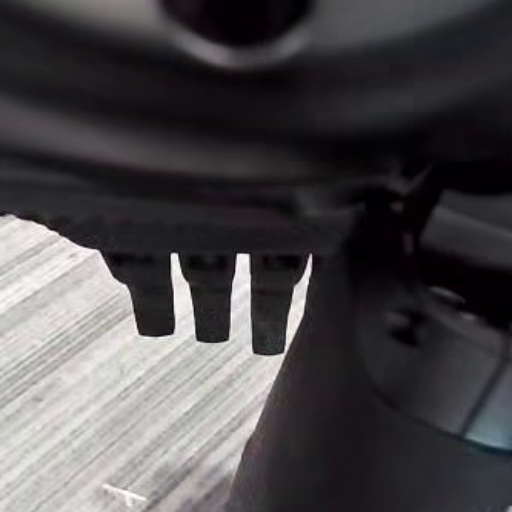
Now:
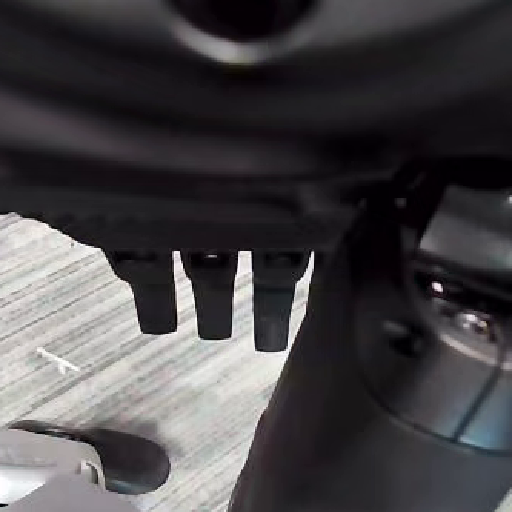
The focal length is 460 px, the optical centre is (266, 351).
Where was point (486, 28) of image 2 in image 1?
on the gripper
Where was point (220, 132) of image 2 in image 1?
on the gripper
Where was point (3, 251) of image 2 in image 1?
moved
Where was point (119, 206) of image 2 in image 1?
on the gripper
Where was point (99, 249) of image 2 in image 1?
moved
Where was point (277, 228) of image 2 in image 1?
on the gripper
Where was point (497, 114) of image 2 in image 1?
on the gripper
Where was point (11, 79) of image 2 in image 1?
on the gripper
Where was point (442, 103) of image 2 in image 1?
on the gripper
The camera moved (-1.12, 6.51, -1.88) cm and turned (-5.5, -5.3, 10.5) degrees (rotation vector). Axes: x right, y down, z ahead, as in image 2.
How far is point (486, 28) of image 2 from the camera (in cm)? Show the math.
Same point in image 1: it moves with the camera, so can't triangulate
Estimated depth ≈ 4.1 cm
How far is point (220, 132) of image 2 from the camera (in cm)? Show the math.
Same point in image 1: it moves with the camera, so can't triangulate
Estimated depth ≈ 4.8 cm
